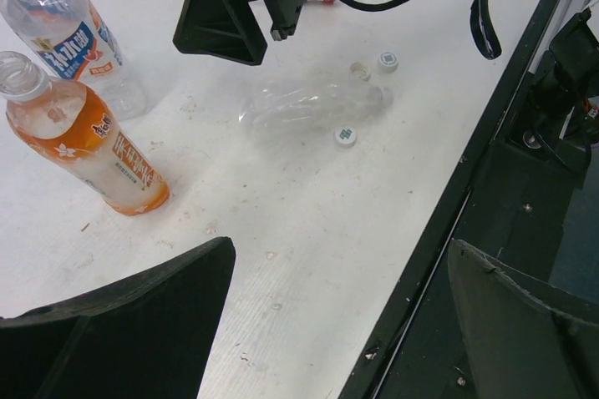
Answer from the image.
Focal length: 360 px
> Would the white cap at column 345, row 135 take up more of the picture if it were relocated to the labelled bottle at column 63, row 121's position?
Yes
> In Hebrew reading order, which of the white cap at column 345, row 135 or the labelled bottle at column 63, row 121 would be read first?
The white cap
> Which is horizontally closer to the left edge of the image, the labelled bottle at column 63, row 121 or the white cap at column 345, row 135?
The labelled bottle
